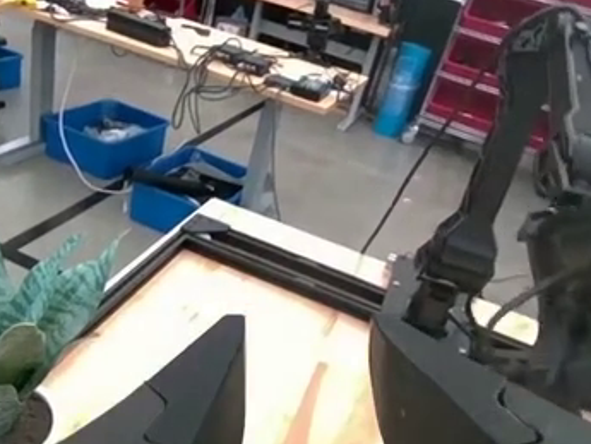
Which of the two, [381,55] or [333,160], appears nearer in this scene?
[333,160]

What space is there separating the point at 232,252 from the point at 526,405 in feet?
2.490

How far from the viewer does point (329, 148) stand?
4.061 meters

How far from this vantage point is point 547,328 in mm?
442

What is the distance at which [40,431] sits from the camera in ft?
1.349

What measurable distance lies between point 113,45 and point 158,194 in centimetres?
62.7

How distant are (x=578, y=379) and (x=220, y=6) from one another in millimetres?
4825

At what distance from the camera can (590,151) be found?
453 millimetres

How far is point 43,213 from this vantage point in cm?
234.0

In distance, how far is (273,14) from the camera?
4523 mm

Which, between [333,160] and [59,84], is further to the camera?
[333,160]

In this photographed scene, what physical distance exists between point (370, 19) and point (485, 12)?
84.7 centimetres

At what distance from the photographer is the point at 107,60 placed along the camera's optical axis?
13.417ft

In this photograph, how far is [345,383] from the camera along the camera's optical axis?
2.155 ft

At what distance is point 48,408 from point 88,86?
135.31 inches

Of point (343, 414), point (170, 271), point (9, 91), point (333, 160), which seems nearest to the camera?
point (343, 414)

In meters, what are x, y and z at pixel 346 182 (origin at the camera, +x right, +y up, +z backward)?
(0.319, 0.247, -3.577)

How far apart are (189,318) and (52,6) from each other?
199.8cm

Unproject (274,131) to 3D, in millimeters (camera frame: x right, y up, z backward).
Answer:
(-89, 371, -2302)

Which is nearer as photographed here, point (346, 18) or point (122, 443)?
point (122, 443)

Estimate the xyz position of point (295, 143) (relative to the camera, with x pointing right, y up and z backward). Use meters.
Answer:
(-0.008, 0.550, -3.940)

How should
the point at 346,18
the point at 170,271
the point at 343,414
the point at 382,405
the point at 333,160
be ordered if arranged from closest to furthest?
the point at 382,405
the point at 343,414
the point at 170,271
the point at 333,160
the point at 346,18

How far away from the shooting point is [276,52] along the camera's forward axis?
2451 millimetres
